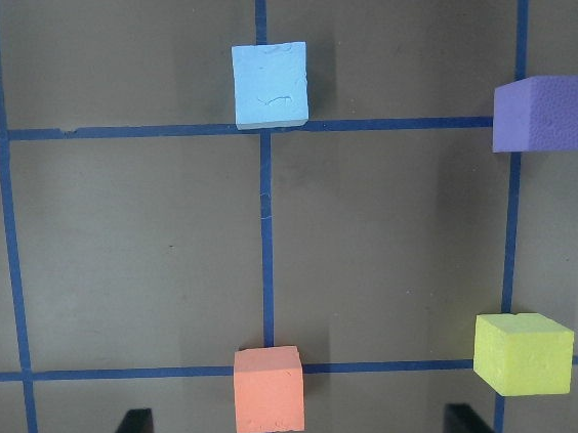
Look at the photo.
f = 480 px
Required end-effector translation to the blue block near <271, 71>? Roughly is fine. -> Left: 0 cm, up: 17 cm and forward: 24 cm.
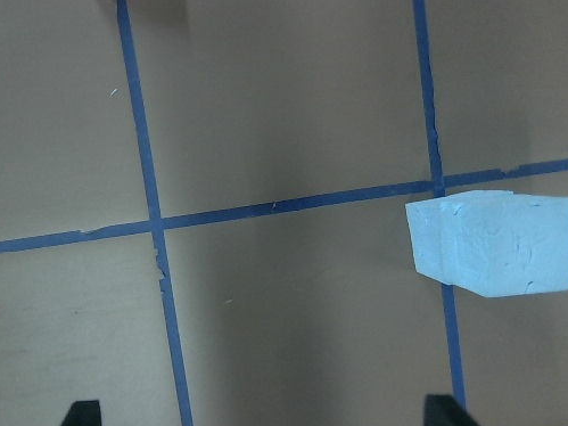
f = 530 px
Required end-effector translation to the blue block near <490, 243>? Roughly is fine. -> Right: 16 cm, up: 2 cm and forward: 18 cm.
